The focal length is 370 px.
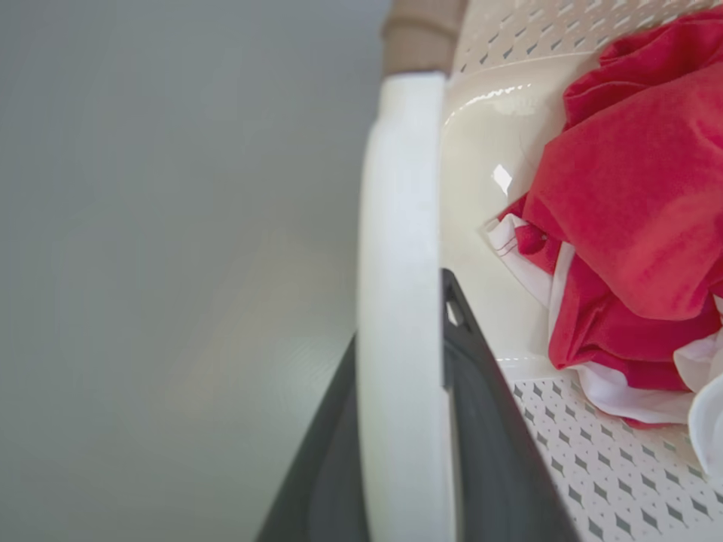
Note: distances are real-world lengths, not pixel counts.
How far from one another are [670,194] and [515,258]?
78 millimetres

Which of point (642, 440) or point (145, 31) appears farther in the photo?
point (145, 31)

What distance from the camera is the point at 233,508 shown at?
271 millimetres

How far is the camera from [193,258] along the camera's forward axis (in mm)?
240

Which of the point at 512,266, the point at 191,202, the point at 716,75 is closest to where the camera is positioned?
the point at 716,75

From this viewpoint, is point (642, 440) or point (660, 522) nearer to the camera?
point (660, 522)

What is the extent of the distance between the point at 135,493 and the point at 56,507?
0.058m

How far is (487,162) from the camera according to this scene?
0.181m

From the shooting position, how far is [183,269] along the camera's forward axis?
0.242 metres

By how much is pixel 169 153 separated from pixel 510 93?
0.634 feet

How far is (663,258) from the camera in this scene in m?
0.126

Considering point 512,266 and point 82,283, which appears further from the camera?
point 82,283

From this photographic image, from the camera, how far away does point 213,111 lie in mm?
219

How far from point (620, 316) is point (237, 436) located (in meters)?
0.248

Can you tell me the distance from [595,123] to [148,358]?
28.3 cm

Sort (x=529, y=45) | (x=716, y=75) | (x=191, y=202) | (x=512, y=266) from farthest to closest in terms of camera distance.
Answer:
1. (x=191, y=202)
2. (x=512, y=266)
3. (x=529, y=45)
4. (x=716, y=75)

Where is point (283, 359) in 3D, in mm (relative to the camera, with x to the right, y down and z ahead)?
(-51, 59, 254)

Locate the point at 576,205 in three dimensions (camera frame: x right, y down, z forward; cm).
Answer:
(8.7, -2.7, 13.8)

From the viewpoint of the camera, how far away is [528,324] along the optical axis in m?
0.196

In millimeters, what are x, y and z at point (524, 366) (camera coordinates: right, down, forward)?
(93, 55, 202)

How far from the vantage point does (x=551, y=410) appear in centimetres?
18.3

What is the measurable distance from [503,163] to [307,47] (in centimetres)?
13.2

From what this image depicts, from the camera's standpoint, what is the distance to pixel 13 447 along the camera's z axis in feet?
0.862
